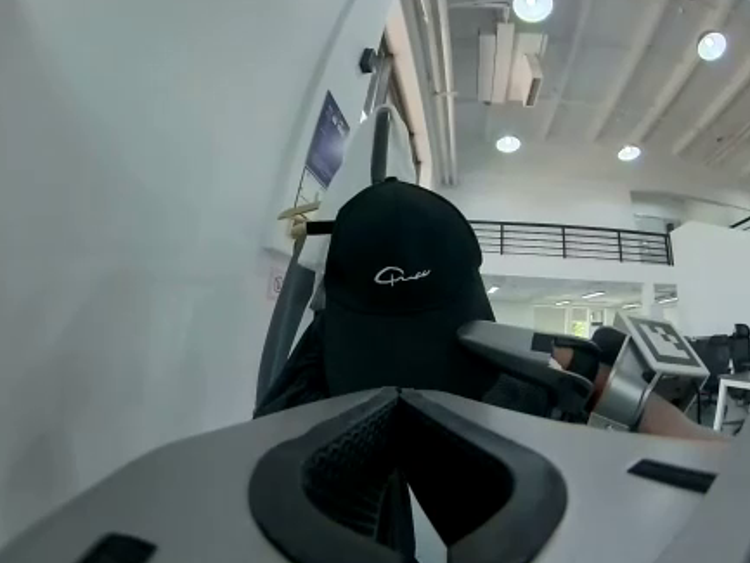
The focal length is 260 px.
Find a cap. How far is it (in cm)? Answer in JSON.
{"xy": [404, 258], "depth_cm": 23.7}
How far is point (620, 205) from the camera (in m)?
5.26
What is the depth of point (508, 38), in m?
2.97
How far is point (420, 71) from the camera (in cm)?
332.8
